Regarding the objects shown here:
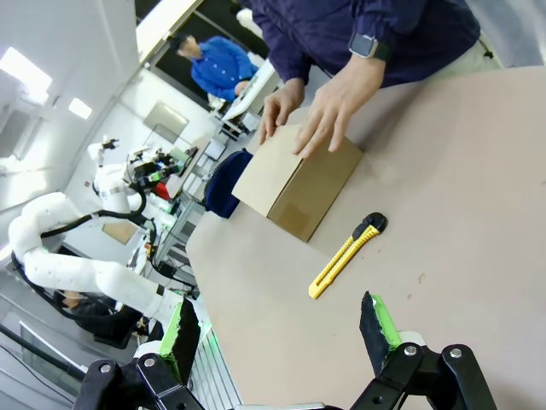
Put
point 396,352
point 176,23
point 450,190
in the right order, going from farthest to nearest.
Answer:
point 176,23
point 450,190
point 396,352

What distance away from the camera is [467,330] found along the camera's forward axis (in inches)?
8.71

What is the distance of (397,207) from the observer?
380mm

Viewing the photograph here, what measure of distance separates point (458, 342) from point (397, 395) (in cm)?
20.5

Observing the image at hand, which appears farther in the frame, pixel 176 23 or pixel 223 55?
pixel 176 23

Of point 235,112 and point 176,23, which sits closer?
point 235,112

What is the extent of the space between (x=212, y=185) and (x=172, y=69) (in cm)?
570.7

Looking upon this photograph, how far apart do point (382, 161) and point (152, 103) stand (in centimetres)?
595.5

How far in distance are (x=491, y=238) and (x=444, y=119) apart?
0.683ft

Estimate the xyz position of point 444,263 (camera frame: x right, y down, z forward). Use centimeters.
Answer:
(17.3, 5.2, 28.0)

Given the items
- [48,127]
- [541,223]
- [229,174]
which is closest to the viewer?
[541,223]

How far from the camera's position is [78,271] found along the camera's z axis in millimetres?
846

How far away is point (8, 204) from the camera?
108.96 inches

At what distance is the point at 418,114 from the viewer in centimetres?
43.5

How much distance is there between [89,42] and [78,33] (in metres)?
0.363

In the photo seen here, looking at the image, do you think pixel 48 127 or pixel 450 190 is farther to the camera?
pixel 48 127

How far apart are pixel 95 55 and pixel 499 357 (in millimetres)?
4296

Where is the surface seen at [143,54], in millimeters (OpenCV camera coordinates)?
(-2528, -3067, 5156)

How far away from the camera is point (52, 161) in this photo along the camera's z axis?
3.715m

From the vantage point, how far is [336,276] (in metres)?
0.406

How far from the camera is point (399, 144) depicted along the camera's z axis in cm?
43.9

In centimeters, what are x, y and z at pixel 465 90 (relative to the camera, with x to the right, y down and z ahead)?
(27.8, -17.6, 36.6)

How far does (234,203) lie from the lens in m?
0.902
